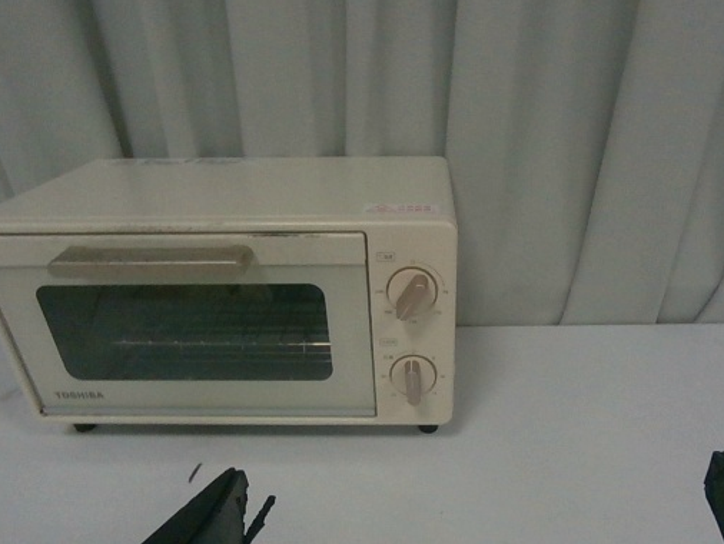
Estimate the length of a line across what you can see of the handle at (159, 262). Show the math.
Real size ~ 13.0 cm
Endpoints: (50, 262), (249, 262)
Size in pixels = 249 - 50 = 199 px
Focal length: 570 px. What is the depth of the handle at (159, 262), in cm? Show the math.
Depth = focal length * real size / size in pixels = 570 * 13.0 / 199 = 37.2 cm
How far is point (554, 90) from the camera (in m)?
0.48
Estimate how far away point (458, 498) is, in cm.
44.4
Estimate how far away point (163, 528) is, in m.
0.08
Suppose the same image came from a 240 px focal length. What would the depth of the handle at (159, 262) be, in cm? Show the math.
Depth = focal length * real size / size in pixels = 240 * 13.0 / 199 = 15.7 cm
